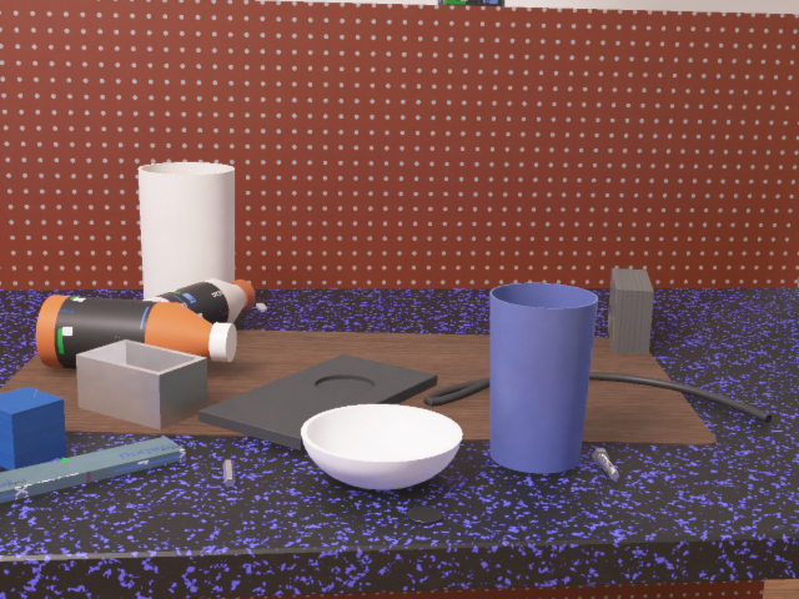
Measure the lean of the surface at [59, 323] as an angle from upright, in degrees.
29°
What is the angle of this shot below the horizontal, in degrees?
14°
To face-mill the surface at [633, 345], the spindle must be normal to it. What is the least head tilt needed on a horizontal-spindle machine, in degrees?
0°
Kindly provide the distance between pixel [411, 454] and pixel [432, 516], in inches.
3.4 inches
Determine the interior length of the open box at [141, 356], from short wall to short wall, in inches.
2.8 inches
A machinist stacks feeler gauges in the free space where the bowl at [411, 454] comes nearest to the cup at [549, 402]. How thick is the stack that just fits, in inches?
1.0 inches
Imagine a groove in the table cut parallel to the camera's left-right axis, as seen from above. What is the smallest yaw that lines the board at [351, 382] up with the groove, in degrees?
57°
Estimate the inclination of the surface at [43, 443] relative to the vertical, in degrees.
0°
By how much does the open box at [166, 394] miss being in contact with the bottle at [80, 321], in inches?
0.6 inches
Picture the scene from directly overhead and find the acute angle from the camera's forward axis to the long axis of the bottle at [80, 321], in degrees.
82°
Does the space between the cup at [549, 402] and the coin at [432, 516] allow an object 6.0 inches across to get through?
no
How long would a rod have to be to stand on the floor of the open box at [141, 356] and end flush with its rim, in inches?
1.4 inches
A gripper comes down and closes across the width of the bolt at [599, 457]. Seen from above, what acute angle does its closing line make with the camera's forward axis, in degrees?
83°
